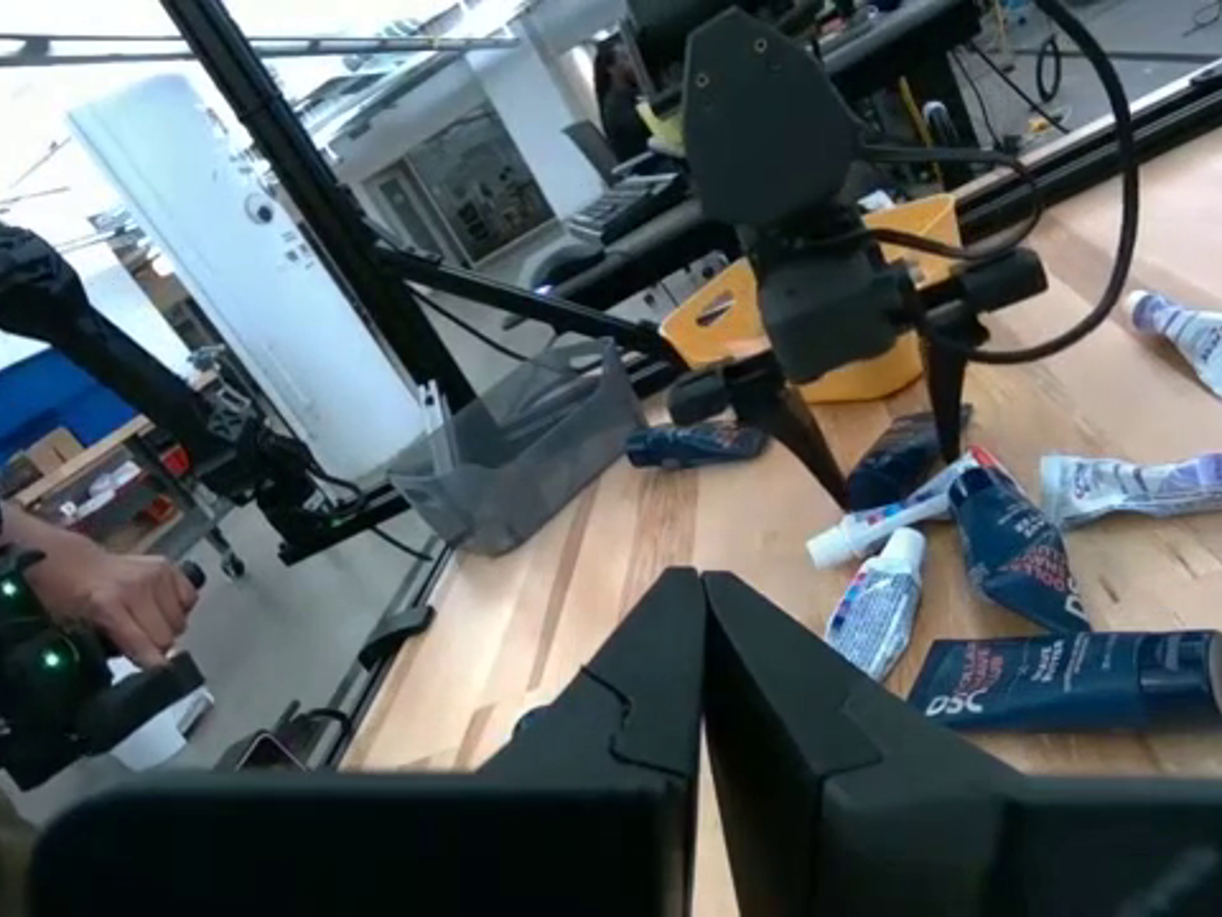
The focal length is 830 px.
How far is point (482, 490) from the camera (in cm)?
62.8
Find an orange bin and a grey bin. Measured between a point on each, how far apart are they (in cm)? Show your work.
Orange bin: at (714, 327), depth: about 67.3 cm
Grey bin: at (495, 472), depth: about 62.9 cm
Offset across the image: about 20.8 cm
Depth offset = 67.3 - 62.9 = 4.4 cm
Straight-line distance = sqrt(offset across the image^2 + depth offset^2) = sqrt(20.8^2 + 4.4^2) = 21.3 cm
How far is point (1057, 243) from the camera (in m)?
0.599
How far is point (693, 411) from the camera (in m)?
0.414
